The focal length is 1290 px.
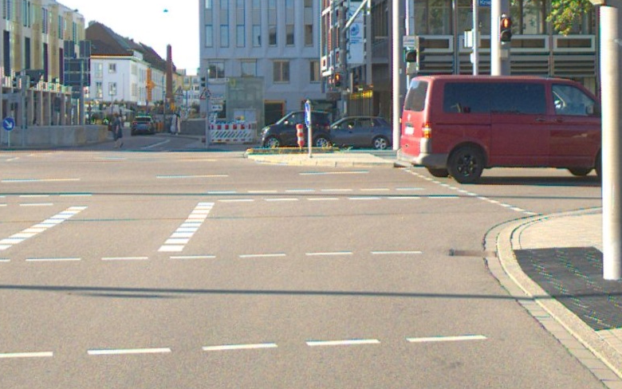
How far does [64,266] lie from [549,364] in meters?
5.81

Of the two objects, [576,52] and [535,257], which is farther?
[576,52]

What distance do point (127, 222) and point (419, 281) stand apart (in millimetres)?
6683

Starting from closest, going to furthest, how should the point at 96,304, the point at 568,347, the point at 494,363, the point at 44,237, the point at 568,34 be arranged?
the point at 494,363
the point at 568,347
the point at 96,304
the point at 44,237
the point at 568,34

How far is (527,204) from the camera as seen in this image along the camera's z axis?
1965 centimetres

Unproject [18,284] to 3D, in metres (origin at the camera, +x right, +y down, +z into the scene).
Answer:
(-2.46, 0.72, 11.00)

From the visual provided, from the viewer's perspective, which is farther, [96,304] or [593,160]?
[593,160]

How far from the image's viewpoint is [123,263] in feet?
40.6

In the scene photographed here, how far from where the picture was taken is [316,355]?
26.3 feet

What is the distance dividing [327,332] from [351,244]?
5.30 metres

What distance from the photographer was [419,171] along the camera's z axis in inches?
1019

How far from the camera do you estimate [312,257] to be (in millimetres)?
12989

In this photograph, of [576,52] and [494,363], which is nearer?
[494,363]

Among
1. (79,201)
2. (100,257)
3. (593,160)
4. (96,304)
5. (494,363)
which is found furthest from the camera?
(593,160)

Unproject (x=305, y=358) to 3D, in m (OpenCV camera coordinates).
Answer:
(-0.04, 0.94, 7.87)

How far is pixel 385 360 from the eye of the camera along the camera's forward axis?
7.81 metres

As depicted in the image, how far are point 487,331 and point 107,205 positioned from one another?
11575 millimetres

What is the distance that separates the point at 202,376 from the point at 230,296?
2.97 metres

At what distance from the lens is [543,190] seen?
2269 centimetres

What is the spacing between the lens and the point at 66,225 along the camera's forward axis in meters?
16.7

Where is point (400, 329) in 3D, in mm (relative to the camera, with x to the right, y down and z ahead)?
(615, 877, 8871)

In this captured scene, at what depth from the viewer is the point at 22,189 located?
23.5 meters

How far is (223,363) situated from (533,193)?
1489 centimetres
